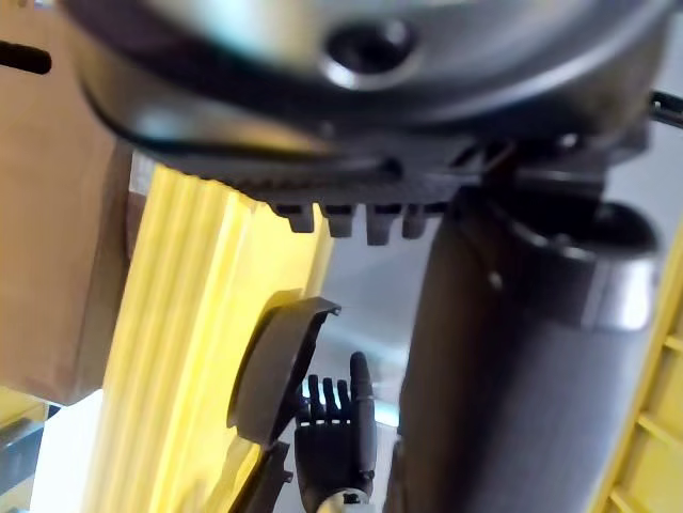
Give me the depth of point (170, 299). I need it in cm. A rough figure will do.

17 cm

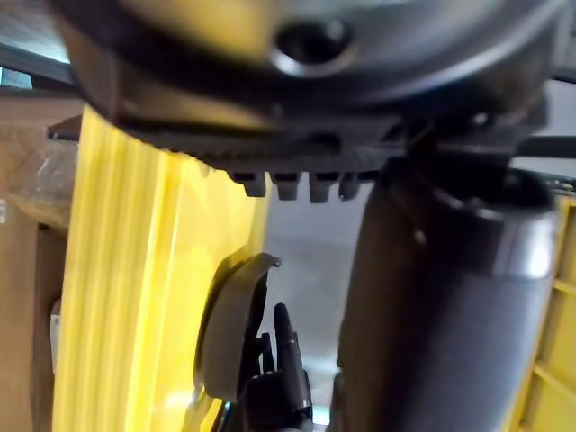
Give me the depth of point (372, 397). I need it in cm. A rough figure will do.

6 cm

